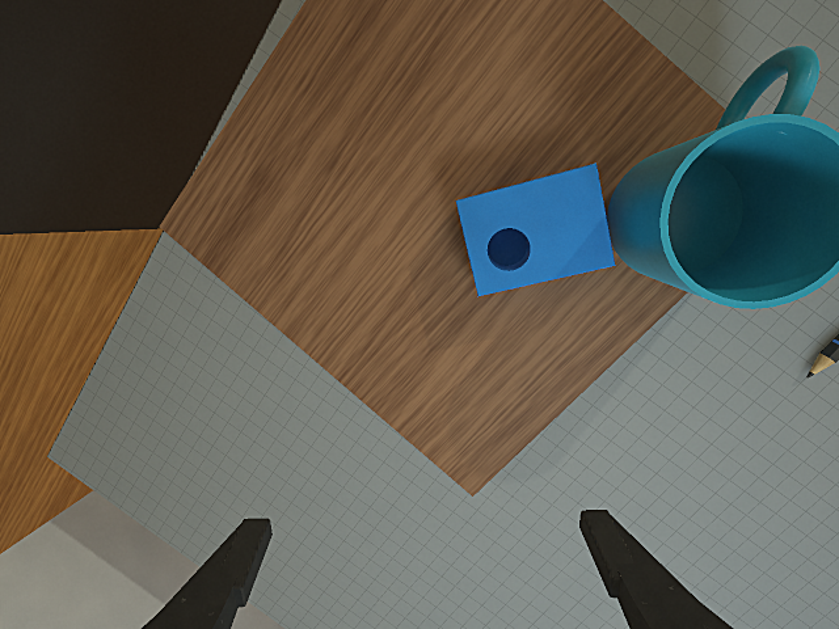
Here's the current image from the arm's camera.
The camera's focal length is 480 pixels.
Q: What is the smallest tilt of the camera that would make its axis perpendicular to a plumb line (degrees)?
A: 76°.
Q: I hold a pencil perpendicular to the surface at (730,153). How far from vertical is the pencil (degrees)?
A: 90°.
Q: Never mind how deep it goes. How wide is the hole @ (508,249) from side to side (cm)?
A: 2cm.
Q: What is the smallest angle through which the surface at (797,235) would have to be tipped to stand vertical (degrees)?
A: 0°.
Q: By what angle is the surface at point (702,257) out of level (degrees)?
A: 0°.
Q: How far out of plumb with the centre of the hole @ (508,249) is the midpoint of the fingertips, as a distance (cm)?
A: 8cm.
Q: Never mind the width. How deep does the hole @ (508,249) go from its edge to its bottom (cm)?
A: 3cm.
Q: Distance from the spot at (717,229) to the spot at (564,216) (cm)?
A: 9cm.
